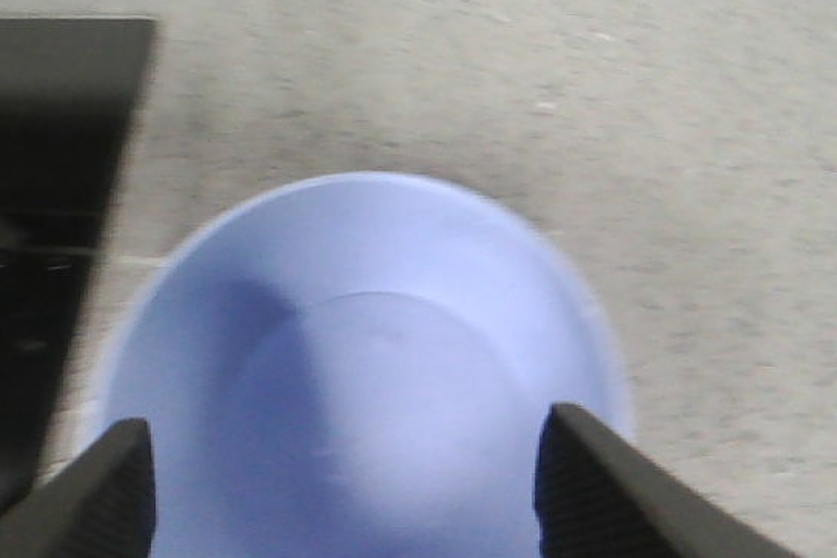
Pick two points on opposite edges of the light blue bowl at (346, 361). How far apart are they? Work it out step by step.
Physical size ≈ 14.8 cm
Edges: (104, 410), (628, 410)
Size in the image = 628 - 104 = 524 px
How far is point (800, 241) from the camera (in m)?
0.280
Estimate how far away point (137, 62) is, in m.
0.352
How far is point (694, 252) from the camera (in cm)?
28.4
